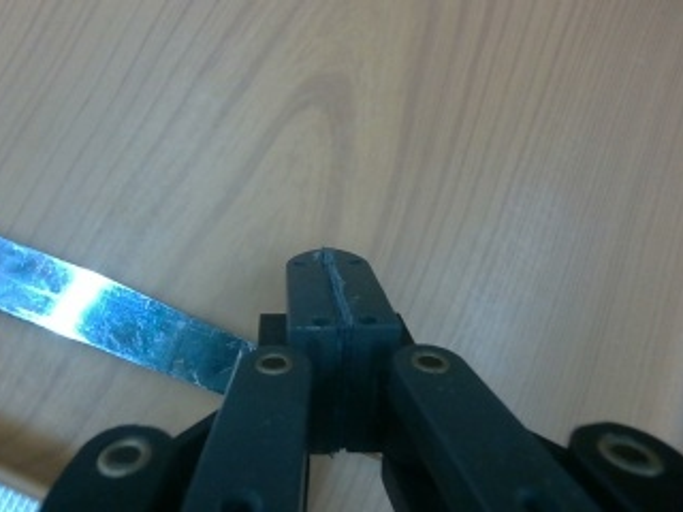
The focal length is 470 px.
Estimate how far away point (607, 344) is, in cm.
12.2
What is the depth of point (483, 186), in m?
0.13
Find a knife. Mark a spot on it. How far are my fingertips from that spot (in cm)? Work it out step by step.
Where the fingertips would meet: at (325, 286), depth ≈ 11.4 cm
Knife: at (24, 282), depth ≈ 11.2 cm
Ahead = object depth − fingertip depth = 11.2 − 11.4 = -0.2 cm
Right of the fingertips ≈ -7.3 cm
Down from the fingertips ≈ -0.1 cm
Distance = √(ahead² + right² + down²) = √((-0.2)² + (-7.3)² + (-0.1)²) = 7.3 cm
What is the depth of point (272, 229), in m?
0.12
